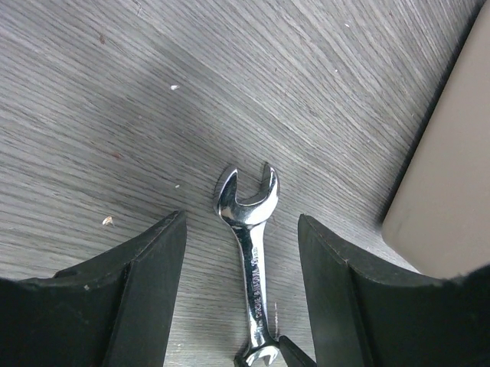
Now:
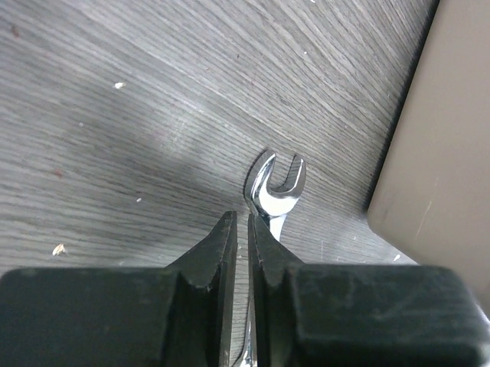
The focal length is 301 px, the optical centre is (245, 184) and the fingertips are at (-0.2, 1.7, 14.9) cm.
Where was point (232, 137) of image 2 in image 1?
[263, 140]
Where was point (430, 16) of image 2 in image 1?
[460, 43]
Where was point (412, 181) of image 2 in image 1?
[427, 198]
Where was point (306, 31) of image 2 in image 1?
[339, 51]
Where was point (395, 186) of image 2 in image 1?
[410, 202]
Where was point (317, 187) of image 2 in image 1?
[335, 195]
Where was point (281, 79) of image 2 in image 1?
[312, 92]
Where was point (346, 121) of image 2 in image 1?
[369, 135]
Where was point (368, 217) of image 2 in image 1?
[383, 229]
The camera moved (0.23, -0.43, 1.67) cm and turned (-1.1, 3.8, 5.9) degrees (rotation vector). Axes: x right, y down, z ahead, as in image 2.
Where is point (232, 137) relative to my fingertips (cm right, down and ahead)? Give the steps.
Same point in image 1: (263, 140)
Lens distortion: small
Without the rotation = (263, 140) rotated by (1.1, -3.8, -5.9) degrees = (238, 134)
Disparity in x = 238 − 232 = 6 px, too small to triangulate
Estimated depth ≈ 13.8 cm
Right of the camera = (x − centre x) × depth ÷ focal length = (232 − 245) × 13.8 ÷ 301 = -0.6 cm
Down from the camera = (y − centre y) × depth ÷ focal length = (137 − 184) × 13.8 ÷ 301 = -2.2 cm
Offset = (right, down, depth) − fingertips = (-0.6, -2.2, 13.8) − (-0.2, 1.7, 14.9) = (-0.4, -3.9, -1.1) cm
Would the fingertips close on that exact spot? no
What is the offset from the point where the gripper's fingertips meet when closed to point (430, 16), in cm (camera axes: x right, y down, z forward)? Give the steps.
Same point in image 1: (460, 43)
Lens distortion: small
Without the rotation = (460, 43) rotated by (1.1, -3.8, -5.9) degrees = (418, 22)
Disparity in x = 418 − 430 = -12 px
Pixels from centre = 418 − 245 = 173 px
Depth = (focal length × move right − pixels from centre × move ahead) ÷ disparity = (301 × 0.23 − 173 × 1.67) ÷ (-12) = (69.23 − 288.91) ÷ (-12) = -219.68 ÷ (-12) = 18.3 cm
Right of the camera ≈ 11.5 cm
Down from the camera ≈ -10.4 cm
Offset = (right, down, depth) − fingertips = (11.5, -10.4, 18.3) − (-0.2, 1.7, 14.9) = (11.7, -12.1, 3.4) cm
Would the fingertips close on that exact spot? no
